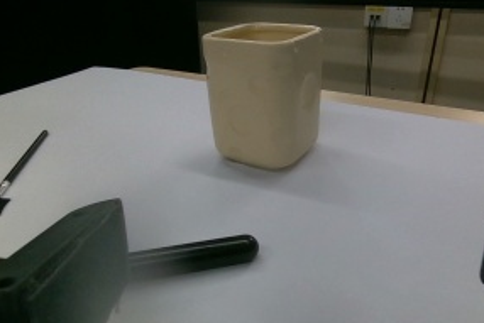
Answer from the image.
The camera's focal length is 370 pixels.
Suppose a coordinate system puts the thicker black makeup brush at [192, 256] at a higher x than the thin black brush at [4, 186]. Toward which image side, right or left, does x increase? right
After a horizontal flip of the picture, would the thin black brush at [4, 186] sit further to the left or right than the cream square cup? right
